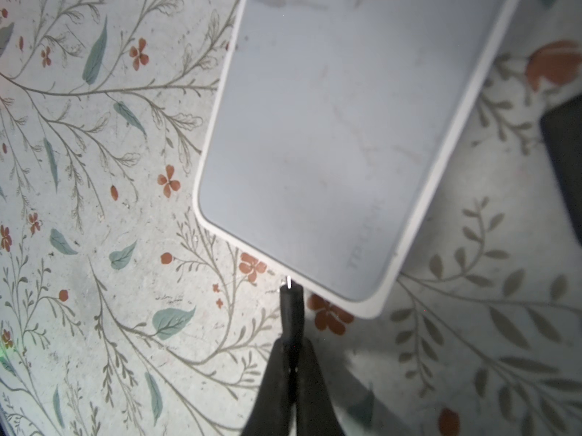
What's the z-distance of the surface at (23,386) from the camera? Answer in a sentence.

The camera is 196 millimetres from the surface at (23,386).

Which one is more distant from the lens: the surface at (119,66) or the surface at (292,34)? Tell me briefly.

The surface at (119,66), by depth.

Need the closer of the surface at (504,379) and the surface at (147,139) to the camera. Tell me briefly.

the surface at (504,379)

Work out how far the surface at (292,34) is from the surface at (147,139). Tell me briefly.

Roughly 91 millimetres in a straight line.

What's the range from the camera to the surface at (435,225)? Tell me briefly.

76 millimetres.

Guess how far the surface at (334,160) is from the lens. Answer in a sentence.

It's roughly 69 millimetres from the lens.

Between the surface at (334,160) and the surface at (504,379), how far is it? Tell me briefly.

78 millimetres or so.

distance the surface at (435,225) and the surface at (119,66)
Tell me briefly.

roughly 165 millimetres

